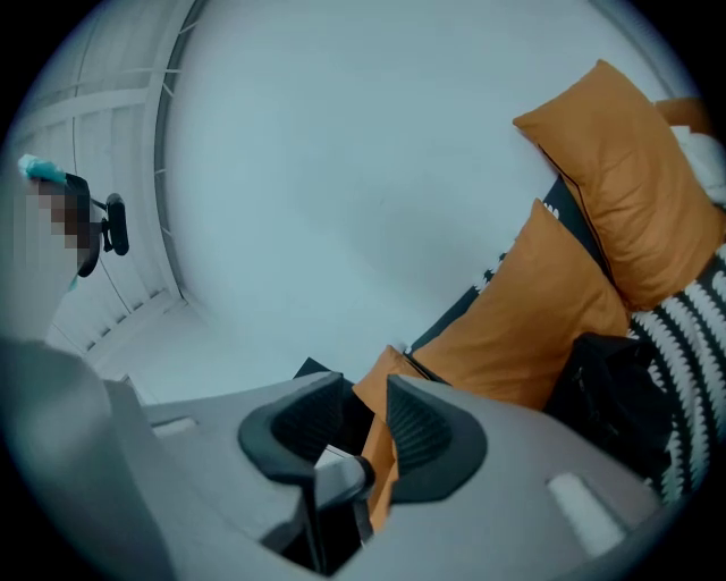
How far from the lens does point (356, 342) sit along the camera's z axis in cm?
83.5

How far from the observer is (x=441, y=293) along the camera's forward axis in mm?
555

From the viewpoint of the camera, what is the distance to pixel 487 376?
1.177 feet

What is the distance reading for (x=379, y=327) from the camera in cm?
73.5

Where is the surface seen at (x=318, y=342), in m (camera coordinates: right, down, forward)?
(-0.266, 0.314, 0.956)

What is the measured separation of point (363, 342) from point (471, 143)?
855 millimetres

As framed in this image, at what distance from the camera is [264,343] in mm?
1245

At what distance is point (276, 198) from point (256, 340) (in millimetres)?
1205

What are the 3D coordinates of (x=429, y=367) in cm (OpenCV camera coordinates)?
(21.0, 25.2, 50.0)

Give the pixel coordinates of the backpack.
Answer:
[614,392]

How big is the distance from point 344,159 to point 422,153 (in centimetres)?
23.1

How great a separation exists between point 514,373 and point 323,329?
0.809 meters

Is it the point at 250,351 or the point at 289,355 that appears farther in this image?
the point at 250,351

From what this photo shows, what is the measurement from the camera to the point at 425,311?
61.3 centimetres

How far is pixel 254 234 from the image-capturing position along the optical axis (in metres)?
0.724

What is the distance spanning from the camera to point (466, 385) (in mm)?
410

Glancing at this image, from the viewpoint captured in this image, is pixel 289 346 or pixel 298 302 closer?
pixel 298 302
